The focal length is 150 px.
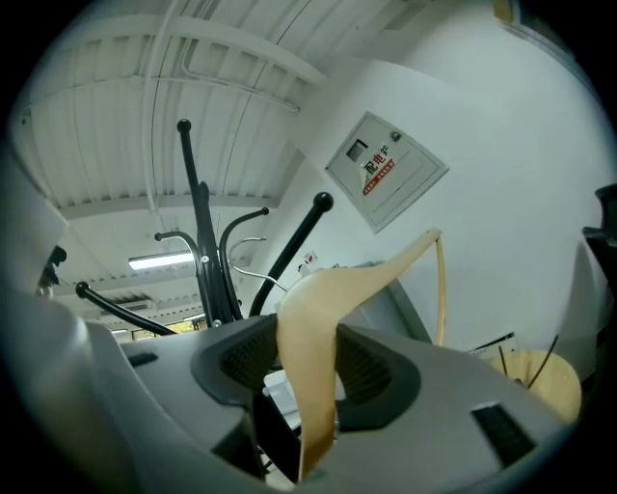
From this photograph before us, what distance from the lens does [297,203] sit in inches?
62.84

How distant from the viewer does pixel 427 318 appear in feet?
1.85

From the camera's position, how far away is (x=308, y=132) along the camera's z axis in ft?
3.53

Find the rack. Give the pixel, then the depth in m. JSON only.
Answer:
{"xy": [203, 252], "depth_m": 0.195}

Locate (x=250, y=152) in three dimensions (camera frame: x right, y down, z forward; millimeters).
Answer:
(-602, -982, 1345)

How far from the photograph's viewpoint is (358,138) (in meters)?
0.76

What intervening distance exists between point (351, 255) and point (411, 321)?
0.53 metres

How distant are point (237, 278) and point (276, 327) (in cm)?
448.7

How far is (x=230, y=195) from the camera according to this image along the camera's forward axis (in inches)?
65.97

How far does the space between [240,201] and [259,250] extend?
3.577ft

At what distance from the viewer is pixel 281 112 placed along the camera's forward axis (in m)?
1.12

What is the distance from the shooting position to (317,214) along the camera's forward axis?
150mm

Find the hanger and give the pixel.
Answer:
(318, 319)

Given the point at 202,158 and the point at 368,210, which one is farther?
the point at 202,158

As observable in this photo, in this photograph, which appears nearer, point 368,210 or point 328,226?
point 368,210

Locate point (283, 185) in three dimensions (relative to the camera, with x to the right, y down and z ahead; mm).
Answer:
(-308, -798, 1859)

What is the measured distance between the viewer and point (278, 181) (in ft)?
6.11

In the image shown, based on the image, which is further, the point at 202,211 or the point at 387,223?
the point at 387,223

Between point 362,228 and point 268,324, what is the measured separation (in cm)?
82.8
